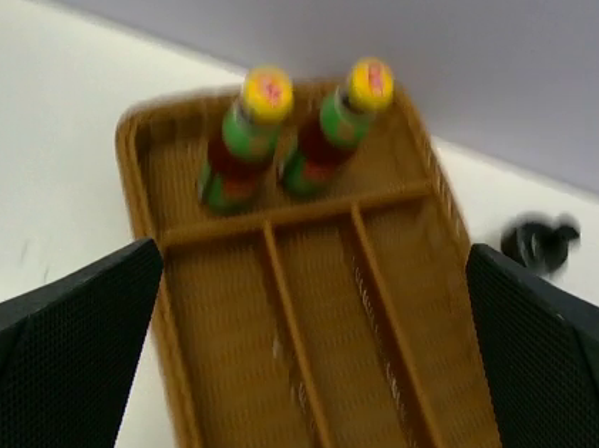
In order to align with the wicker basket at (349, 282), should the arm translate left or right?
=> Right.
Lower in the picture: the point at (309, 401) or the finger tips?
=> The point at (309, 401).
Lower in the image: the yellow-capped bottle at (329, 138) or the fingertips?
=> The fingertips.
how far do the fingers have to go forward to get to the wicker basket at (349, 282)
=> 7.3 in.
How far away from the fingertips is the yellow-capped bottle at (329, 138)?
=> 11.7 in.
